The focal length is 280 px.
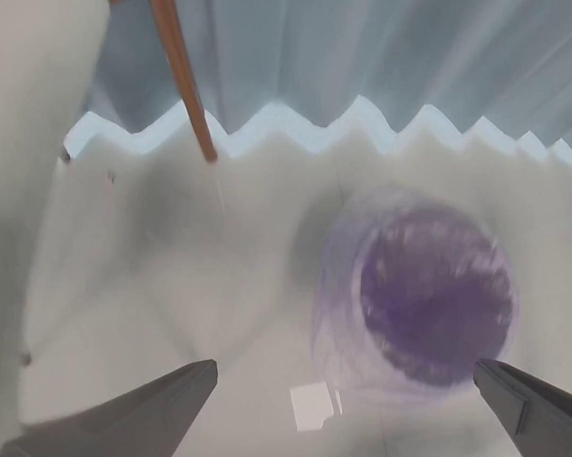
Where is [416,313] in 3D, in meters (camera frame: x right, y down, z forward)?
(0.172, 0.116, 0.335)

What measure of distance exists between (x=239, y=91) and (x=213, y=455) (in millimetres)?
641

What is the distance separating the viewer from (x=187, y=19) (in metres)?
0.344

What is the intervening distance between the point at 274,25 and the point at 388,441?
769 mm

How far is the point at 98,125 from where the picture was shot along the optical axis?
58.7cm

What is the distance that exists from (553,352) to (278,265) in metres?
0.732

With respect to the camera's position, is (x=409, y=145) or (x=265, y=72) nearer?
(x=265, y=72)

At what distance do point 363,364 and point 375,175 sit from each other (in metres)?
0.451

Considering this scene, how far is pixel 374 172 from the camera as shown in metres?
0.601

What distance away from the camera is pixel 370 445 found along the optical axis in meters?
0.410

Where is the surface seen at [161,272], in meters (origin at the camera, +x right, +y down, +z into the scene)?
(-0.230, 0.078, 0.497)

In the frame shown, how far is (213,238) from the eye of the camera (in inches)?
20.52

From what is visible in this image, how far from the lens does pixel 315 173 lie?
58.0 cm

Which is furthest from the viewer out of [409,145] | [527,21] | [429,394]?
[409,145]

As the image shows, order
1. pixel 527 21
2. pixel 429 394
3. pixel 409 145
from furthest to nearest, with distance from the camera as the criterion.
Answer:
pixel 409 145 → pixel 527 21 → pixel 429 394

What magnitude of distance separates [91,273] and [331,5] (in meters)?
0.612

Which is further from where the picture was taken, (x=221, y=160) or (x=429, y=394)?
(x=221, y=160)

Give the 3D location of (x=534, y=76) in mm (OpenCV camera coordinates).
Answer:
(601, -394, 461)

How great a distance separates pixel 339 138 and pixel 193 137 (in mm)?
326

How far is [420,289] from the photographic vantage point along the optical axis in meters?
0.324

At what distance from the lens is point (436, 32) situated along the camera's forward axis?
36.9 centimetres

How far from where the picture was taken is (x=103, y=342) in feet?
1.482

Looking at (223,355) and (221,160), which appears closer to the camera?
(223,355)
